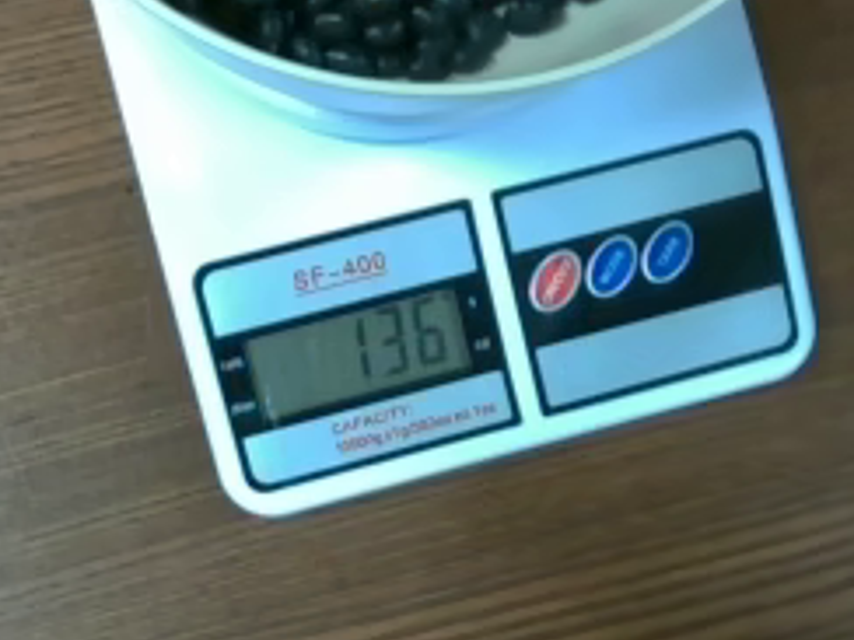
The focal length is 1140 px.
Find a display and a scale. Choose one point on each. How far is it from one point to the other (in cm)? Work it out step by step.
Display: at (337, 361), depth ≈ 27.0 cm
Scale: at (460, 295), depth ≈ 27.2 cm
Offset across the image ≈ 3.3 cm
Depth offset = 27.2 - 27.0 = 0.2 cm
Distance = √(offset across the image² + depth offset²) = √(3.3² + 0.2²) = 3.3 cm
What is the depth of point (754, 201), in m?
0.28
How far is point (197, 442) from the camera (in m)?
0.28
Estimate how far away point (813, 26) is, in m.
0.30
